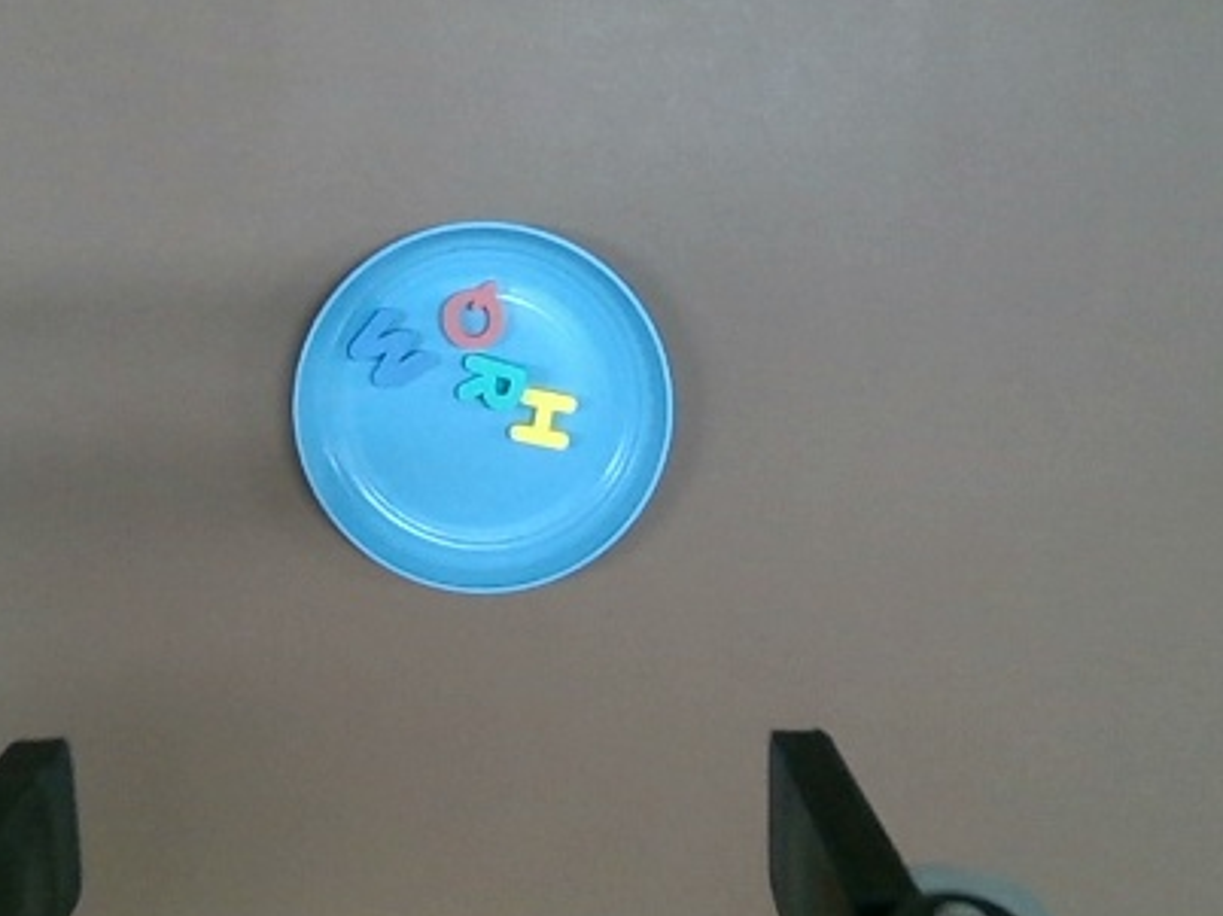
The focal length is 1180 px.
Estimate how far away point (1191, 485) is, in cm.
64.5
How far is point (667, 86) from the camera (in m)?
0.611
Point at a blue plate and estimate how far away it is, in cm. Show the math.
Location: (485, 378)
Opposite edges: (293, 407), (670, 407)
Size in the image = 670 - 293 = 377 px
Actual size ≈ 19.6 cm
Distance = focal length × actual size / size in the image = 1180 × 19.6 / 377 = 61.3 cm
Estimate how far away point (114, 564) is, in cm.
64.2
